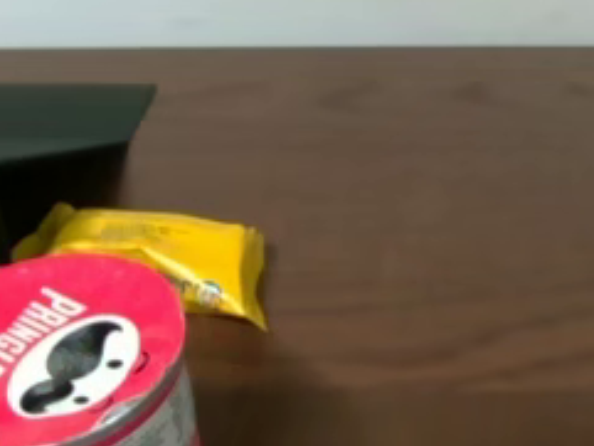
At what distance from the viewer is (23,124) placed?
50.9cm

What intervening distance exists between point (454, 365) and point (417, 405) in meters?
0.027

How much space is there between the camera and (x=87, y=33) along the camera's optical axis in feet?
2.022

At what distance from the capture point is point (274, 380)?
0.325m

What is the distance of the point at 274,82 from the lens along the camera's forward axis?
0.555 m

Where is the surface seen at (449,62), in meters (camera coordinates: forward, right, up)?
(0.571, 0.112, 0.116)

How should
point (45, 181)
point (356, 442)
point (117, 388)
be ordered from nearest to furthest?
point (117, 388) < point (356, 442) < point (45, 181)

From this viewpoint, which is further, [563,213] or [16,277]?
[563,213]

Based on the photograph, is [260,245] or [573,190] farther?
[573,190]

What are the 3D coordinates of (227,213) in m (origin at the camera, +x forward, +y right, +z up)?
(0.425, -0.035, 0.005)

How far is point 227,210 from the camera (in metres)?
0.428

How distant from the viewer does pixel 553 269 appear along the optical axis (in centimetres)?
37.5

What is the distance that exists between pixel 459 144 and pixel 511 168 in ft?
0.129

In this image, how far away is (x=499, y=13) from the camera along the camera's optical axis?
572 millimetres

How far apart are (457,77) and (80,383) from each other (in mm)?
419

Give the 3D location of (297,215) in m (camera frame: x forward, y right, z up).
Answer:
(0.421, 0.001, 0.004)

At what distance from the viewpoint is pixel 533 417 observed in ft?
0.991

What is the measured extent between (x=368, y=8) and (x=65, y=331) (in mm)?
433

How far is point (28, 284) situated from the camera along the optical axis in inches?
8.75

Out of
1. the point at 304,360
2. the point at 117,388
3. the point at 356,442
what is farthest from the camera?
the point at 304,360

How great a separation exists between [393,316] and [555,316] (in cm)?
7.3

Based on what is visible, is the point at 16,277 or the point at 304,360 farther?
the point at 304,360

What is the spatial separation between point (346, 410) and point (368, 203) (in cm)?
14.4
